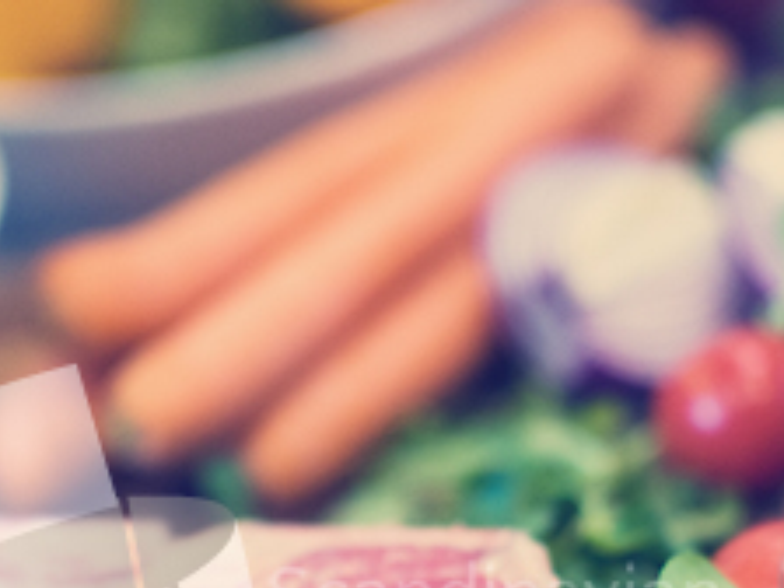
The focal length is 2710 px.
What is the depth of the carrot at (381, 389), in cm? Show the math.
Edge pixels: (251, 481), (490, 286)
True size ≈ 6.9 cm
Size in the image = √((490 - 251)² + (481 - 286)²) = 308 px
Depth = focal length × true size / size in the image = 2710 × 6.9 / 308 = 60.7 cm
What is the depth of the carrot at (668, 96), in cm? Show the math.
Edge pixels: (710, 28), (638, 148)
True size ≈ 3.4 cm
Size in the image = √((710 - 638)² + (148 - 28)²) = 140 px
Depth = focal length × true size / size in the image = 2710 × 3.4 / 140 = 65.8 cm
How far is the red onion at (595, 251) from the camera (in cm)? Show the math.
Edge pixels: (486, 260), (734, 260)
True size ≈ 5.4 cm
Size in the image = 734 - 486 = 248 px
Depth = focal length × true size / size in the image = 2710 × 5.4 / 248 = 59.0 cm
